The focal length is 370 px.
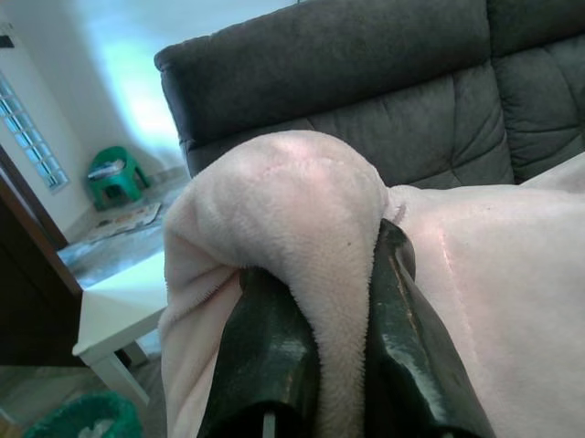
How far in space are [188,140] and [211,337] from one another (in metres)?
0.73

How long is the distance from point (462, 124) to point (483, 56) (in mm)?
161

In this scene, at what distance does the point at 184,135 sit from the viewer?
0.79 metres

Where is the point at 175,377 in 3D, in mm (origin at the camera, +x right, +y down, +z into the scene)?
(-37, 50, 113)

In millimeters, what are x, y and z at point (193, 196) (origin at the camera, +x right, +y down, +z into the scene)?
(-23, -4, 84)

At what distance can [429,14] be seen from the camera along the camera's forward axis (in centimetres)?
72.8

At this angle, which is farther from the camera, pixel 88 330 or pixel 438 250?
pixel 88 330

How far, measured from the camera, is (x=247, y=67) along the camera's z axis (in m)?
0.72

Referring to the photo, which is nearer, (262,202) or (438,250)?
(262,202)

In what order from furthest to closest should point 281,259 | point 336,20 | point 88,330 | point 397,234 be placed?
1. point 88,330
2. point 336,20
3. point 397,234
4. point 281,259

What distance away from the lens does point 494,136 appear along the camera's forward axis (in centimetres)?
79.5

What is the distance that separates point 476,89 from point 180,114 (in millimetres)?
633

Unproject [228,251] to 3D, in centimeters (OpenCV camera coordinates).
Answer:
(-1.3, 0.7, 7.3)

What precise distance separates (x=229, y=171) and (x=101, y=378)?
110.3 cm

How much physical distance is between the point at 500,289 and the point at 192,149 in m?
0.77

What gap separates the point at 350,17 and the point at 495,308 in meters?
0.74

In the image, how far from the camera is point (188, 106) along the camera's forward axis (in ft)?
2.46

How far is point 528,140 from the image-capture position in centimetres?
80.1

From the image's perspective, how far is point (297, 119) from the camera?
0.77 m

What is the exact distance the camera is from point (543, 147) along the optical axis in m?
0.80

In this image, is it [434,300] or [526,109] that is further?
[526,109]

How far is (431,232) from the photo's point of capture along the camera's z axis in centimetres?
10.5

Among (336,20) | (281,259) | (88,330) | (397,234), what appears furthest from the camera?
(88,330)
